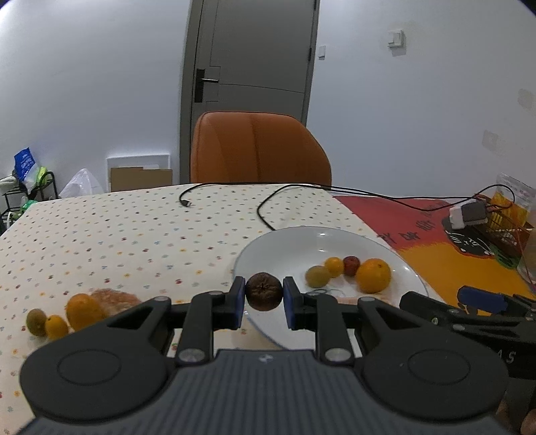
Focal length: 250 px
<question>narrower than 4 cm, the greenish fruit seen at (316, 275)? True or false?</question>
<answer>True</answer>
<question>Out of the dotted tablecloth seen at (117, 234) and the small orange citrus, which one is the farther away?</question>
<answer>The dotted tablecloth</answer>
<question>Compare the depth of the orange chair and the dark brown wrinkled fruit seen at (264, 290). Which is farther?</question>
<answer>The orange chair</answer>
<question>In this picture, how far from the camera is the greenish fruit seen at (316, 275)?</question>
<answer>26.4 cm</answer>
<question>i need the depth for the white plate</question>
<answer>30.0 cm</answer>
